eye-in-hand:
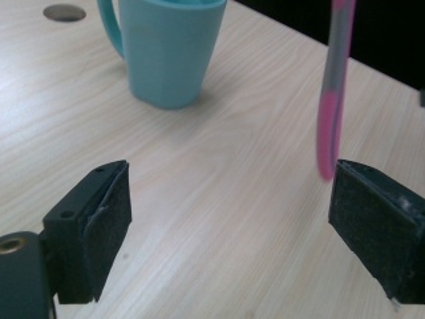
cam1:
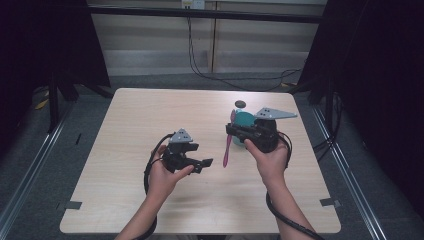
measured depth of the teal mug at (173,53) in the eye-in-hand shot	230mm
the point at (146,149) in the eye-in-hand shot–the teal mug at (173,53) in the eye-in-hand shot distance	81mm
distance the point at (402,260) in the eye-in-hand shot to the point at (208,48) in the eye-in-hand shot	215mm
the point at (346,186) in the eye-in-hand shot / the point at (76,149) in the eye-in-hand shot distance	205mm
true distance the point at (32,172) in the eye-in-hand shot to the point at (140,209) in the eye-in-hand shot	85mm
